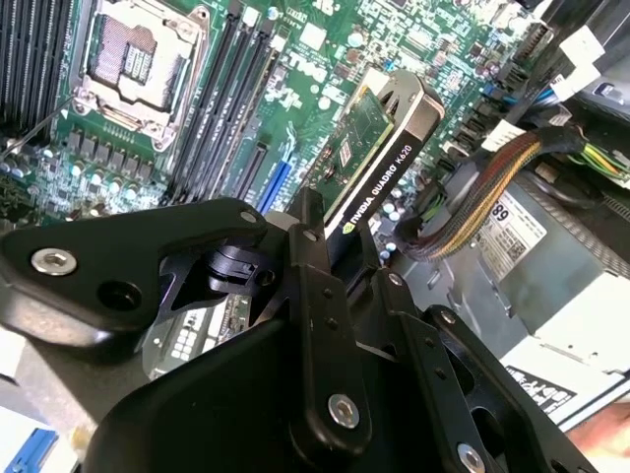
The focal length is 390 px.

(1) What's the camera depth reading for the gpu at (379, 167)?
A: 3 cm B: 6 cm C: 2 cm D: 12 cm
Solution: D
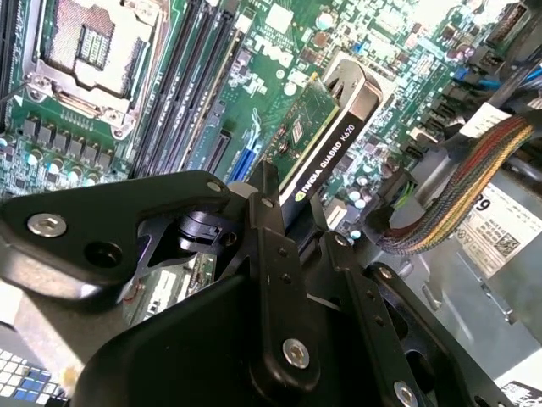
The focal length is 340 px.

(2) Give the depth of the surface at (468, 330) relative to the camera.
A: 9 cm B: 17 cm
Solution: B
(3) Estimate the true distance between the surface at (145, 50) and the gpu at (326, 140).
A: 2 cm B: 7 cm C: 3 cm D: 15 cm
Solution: D
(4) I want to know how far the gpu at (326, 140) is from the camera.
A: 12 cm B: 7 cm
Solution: A
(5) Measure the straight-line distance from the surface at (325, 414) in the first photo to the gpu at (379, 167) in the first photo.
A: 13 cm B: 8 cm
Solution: B
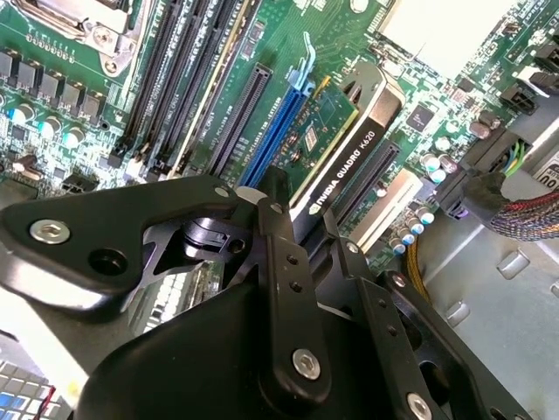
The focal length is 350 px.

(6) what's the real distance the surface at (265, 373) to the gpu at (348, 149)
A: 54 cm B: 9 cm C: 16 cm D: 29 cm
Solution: B
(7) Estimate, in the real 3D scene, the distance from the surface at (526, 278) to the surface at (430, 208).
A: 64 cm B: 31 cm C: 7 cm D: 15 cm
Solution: C
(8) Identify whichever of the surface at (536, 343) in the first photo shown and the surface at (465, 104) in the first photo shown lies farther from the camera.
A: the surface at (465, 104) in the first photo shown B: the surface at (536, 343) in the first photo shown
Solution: A
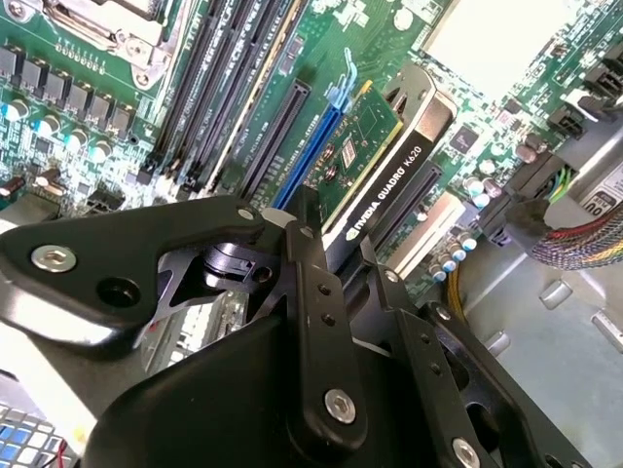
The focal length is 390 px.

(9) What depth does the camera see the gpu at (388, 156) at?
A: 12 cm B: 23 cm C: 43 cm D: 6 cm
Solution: A
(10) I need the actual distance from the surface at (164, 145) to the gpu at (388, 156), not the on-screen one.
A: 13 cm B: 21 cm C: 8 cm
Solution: A
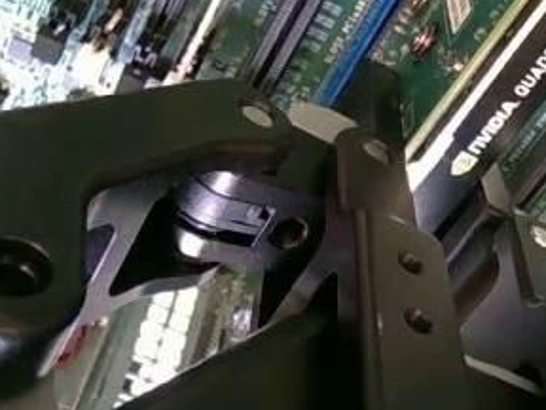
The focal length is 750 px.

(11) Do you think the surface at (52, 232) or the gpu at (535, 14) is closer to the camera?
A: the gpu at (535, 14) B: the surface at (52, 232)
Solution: B
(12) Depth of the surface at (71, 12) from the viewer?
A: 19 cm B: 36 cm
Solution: A
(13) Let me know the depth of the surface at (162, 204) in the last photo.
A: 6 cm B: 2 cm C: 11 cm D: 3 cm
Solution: C
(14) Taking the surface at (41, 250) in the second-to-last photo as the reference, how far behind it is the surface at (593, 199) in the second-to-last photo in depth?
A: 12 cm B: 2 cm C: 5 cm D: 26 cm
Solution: A
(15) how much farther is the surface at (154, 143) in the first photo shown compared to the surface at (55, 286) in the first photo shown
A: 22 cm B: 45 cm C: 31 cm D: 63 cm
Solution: A
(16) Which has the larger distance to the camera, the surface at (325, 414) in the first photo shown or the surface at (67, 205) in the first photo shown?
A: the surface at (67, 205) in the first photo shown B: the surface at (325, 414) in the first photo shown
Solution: A
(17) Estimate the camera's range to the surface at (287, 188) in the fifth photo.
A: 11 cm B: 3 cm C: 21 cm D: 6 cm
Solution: A
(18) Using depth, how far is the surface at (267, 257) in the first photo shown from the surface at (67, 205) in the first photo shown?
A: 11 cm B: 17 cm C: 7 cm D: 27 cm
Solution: D
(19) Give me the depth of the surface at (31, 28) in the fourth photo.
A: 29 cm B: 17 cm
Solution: B
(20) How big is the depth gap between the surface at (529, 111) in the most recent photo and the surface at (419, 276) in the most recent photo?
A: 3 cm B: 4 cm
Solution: A
